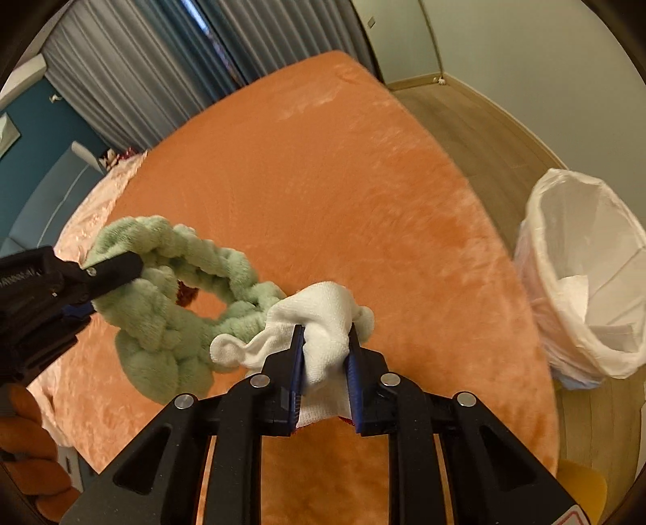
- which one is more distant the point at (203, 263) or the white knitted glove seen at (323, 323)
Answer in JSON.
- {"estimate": "point at (203, 263)"}
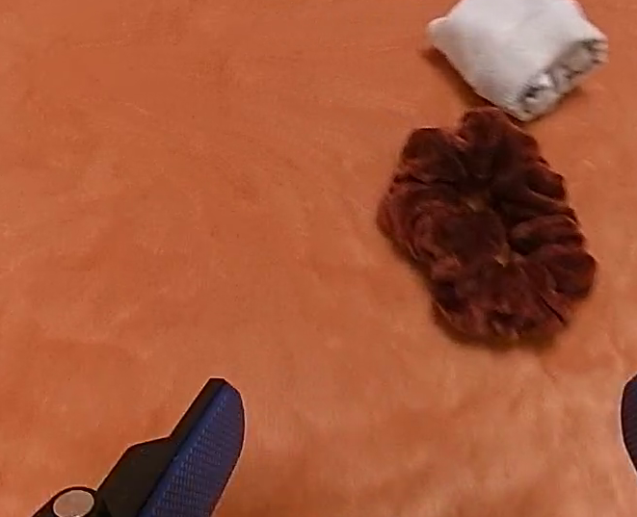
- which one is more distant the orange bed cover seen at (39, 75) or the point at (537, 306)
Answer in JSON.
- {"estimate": "orange bed cover seen at (39, 75)"}
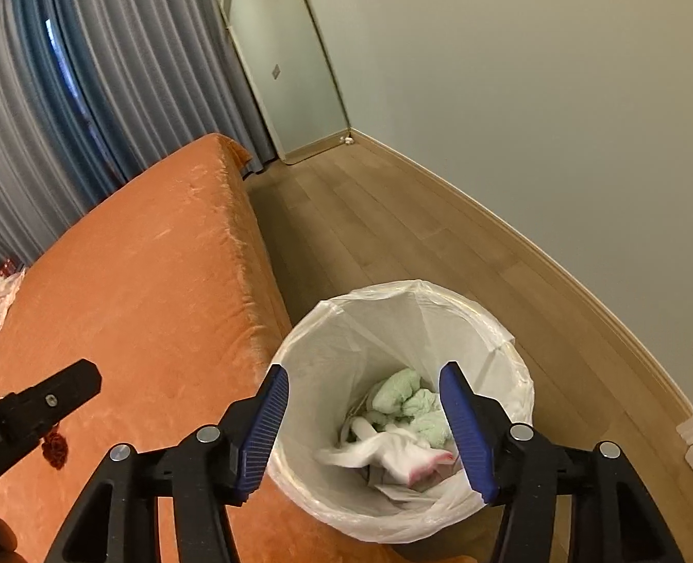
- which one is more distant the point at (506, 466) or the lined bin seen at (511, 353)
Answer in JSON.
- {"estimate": "lined bin seen at (511, 353)"}
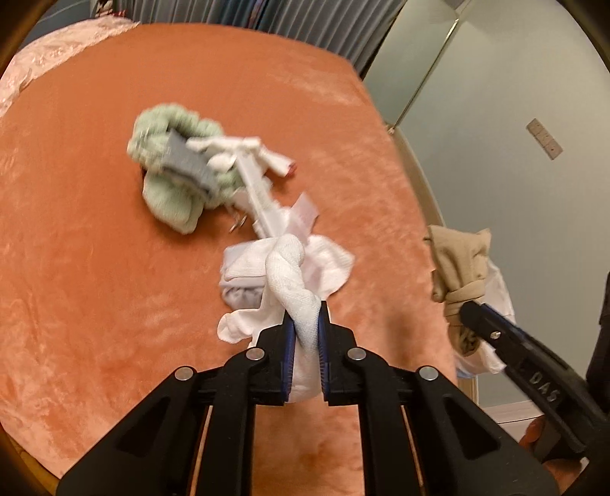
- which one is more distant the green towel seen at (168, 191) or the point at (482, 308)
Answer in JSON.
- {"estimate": "green towel seen at (168, 191)"}
